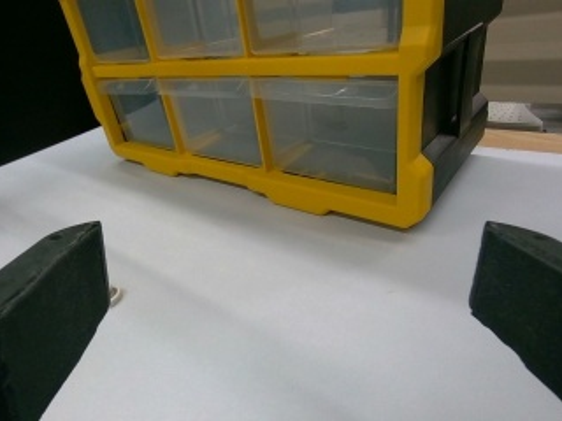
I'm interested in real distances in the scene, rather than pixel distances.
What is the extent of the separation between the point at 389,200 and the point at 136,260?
0.192 metres

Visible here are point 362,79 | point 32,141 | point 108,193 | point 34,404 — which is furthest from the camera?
point 32,141

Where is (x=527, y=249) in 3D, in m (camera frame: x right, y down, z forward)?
(0.044, 0.007, 0.071)

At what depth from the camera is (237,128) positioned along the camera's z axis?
0.337 meters

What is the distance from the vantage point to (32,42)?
80.8cm

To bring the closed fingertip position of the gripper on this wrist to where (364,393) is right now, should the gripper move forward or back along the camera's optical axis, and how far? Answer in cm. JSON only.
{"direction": "forward", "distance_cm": 6.0}

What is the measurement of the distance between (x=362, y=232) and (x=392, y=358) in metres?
0.108

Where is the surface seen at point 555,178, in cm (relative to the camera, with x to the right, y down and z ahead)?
(20.9, -2.5, 30.4)

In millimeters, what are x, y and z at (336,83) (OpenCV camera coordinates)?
(35, -81, 246)

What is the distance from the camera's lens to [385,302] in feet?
0.715

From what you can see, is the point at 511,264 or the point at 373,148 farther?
the point at 373,148

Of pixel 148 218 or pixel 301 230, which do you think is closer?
pixel 301 230

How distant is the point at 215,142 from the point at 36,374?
1.043 ft

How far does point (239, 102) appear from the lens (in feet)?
1.044

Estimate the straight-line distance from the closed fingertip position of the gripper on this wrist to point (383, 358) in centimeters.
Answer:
11.0

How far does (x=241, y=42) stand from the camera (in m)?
0.285

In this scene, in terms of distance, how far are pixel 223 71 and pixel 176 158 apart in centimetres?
12.9

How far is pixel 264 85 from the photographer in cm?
28.2

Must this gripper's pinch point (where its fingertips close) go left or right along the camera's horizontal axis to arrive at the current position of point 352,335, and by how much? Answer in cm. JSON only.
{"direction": "right", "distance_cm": 3.6}

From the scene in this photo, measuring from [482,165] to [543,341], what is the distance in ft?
0.982

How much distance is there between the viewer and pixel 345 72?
9.37 inches

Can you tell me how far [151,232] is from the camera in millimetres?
321

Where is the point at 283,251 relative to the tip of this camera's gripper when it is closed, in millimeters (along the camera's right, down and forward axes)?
(1, 23, 158)

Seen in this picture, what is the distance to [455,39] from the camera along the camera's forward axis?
0.238 m

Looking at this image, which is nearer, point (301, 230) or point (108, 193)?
point (301, 230)

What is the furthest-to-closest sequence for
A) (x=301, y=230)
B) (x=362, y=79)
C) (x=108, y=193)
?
(x=108, y=193), (x=301, y=230), (x=362, y=79)

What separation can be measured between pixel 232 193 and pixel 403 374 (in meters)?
0.228
